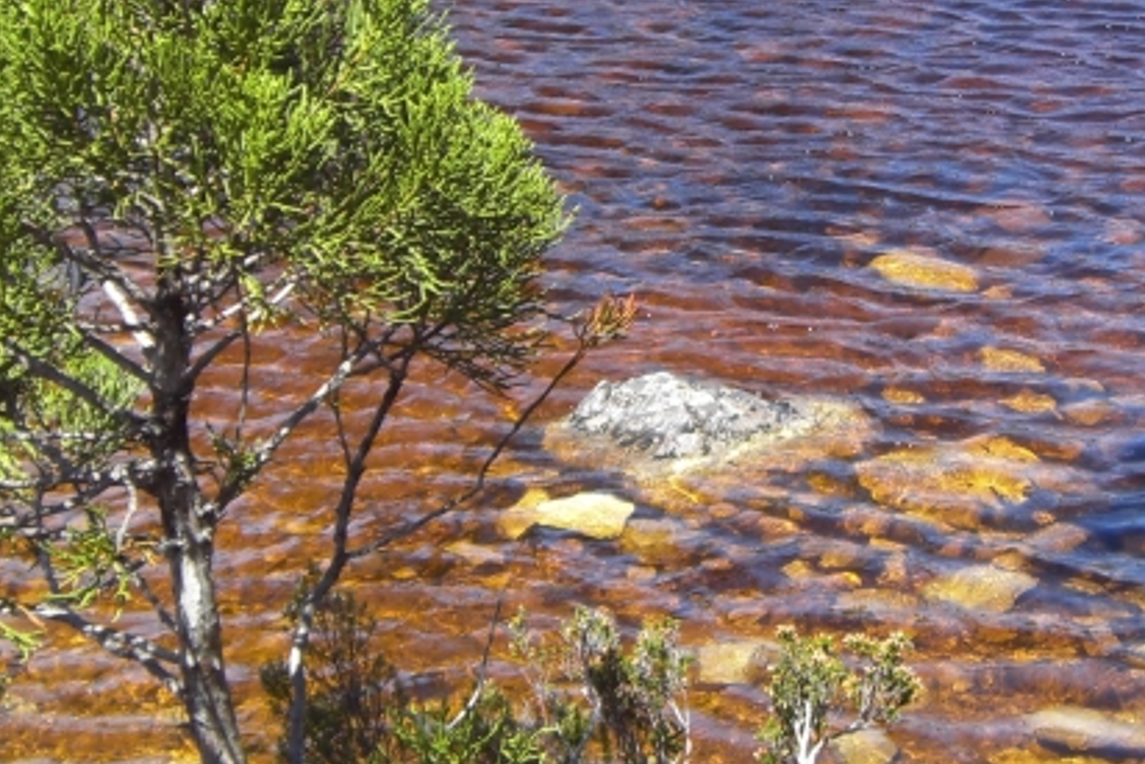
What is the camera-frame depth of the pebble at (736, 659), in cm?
640.6
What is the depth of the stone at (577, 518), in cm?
731.6
